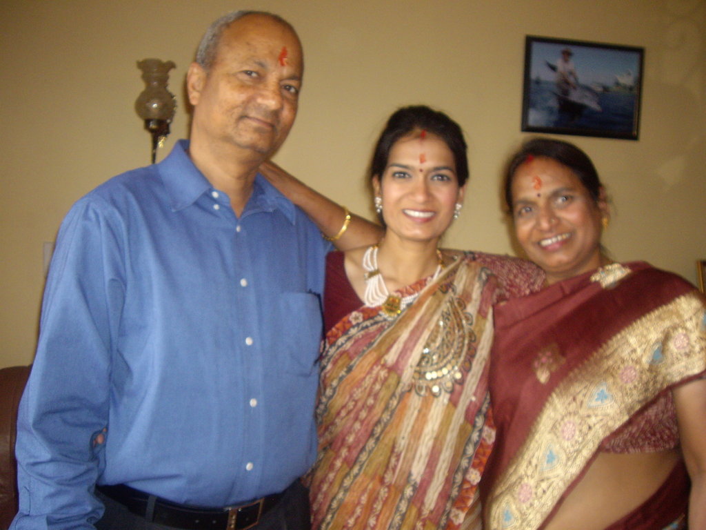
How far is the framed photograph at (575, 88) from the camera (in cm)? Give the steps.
Opposite edges: (522, 88), (642, 88)
True size ≈ 36.0 cm
Size in pixels = 642 - 522 = 120 px
Focal length ≈ 770 px
Distance = focal length × true size / size in pixels = 770 × 36.0 / 120 = 231.0 cm
